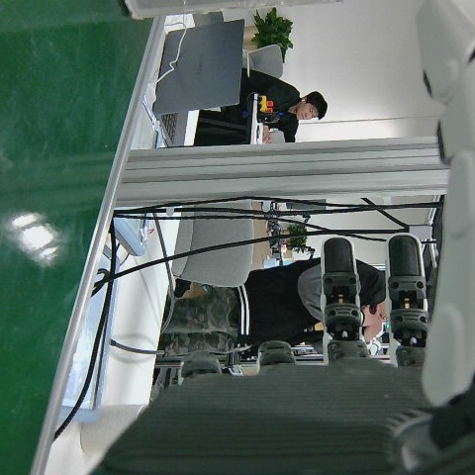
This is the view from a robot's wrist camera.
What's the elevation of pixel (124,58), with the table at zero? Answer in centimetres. About 0 cm.
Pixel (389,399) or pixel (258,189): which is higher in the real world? Pixel (389,399).
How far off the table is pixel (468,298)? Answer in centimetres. About 16 cm.
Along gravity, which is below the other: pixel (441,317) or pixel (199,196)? Pixel (199,196).
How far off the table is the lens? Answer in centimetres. About 13 cm.
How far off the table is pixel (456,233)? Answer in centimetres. About 16 cm.
